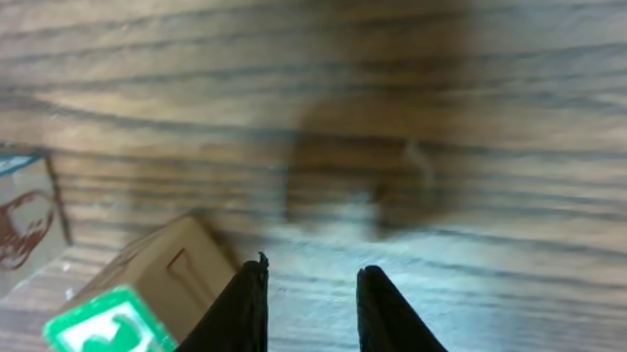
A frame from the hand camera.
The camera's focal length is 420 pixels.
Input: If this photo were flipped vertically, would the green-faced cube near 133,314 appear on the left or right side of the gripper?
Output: Left.
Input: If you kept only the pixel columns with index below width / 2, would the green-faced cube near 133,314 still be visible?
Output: Yes.
